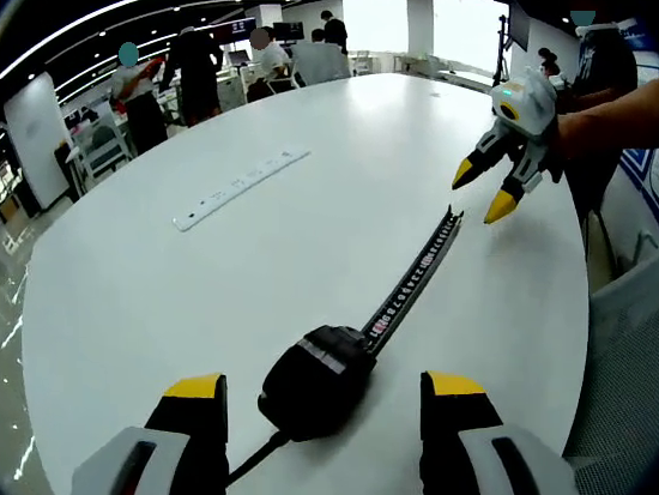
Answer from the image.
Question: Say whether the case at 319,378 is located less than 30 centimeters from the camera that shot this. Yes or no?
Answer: yes

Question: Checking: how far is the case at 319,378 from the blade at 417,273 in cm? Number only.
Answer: 18

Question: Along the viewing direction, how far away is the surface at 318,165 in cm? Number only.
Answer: 45

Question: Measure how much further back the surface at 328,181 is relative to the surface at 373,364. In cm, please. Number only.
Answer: 22

